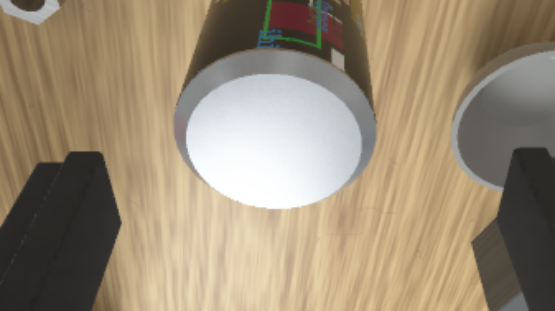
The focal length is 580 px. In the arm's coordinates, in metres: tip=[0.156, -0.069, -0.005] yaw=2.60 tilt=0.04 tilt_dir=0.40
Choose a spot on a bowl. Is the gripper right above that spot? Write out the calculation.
Bowl: pixel (542, 111)
Spot straight below the gripper: (311, 124)
Gap right in the picture ~ 0.118 m
Gap up in the picture ~ -0.092 m (measured in the arm's xy plane; from this camera angle, the point appears above the landing spot)
Picture right, in the arm's axes = (cos(yaw), sin(yaw)) = (cos(2.60), sin(2.60)) = (-0.857, 0.516)
Picture up, in the arm's axes = (-sin(yaw), cos(yaw)) = (-0.516, -0.857)
Move = gap right * picture right + gap up * picture up = 0.118 * (-0.857, 0.516) + (-0.092) * (-0.516, -0.857) = (-0.054, 0.140) m
Goal = tip + move = (0.156, -0.069) + (-0.054, 0.140) = (0.102, 0.071) m
Length of the move = sqrt((-0.054)**2 + 0.140**2) = 0.150 m
Lined up (within 0.02 m)? 0.150 >= 0.02, so no
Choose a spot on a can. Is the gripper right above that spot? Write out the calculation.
Can: pixel (282, 61)
Spot straight below the gripper: (311, 124)
Gap right in the picture ~ -0.007 m
Gap up in the picture ~ 0.017 m
Picture right, in the arm's axes = (cos(yaw), sin(yaw)) = (cos(2.60), sin(2.60)) = (-0.857, 0.516)
Picture up, in the arm's axes = (-sin(yaw), cos(yaw)) = (-0.516, -0.857)
Move = gap right * picture right + gap up * picture up = -0.007 * (-0.857, 0.516) + 0.017 * (-0.516, -0.857) = (-0.003, -0.018) m
Goal = tip + move = (0.156, -0.069) + (-0.003, -0.018) = (0.153, -0.087) m
Length of the move = sqrt((-0.003)**2 + (-0.018)**2) = 0.018 m
Lined up (within 0.02 m)? 0.018 < 0.02, so yes
